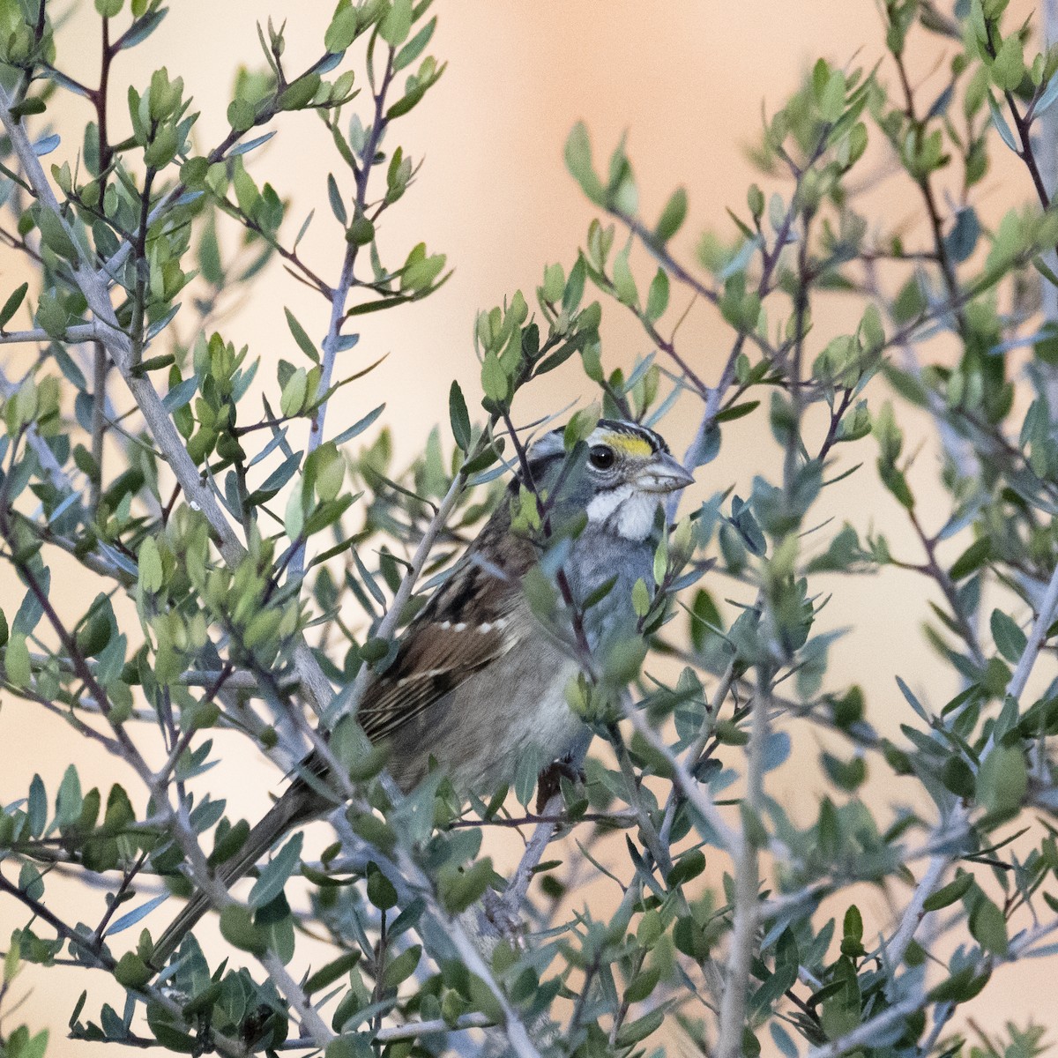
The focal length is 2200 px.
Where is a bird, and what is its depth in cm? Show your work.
Location: (497, 639)
Opposite edges: (163, 964), (666, 444)
Size in the image = sqrt((666 - 163)**2 + (964 - 444)**2) = 723 px
Physical size ~ 14.8 cm
Distance from the camera = focal length * physical size / size in the image = 2200 * 14.8 / 723 = 45.0 cm
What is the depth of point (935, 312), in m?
0.264
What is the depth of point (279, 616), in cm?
28.0
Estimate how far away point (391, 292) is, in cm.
33.5
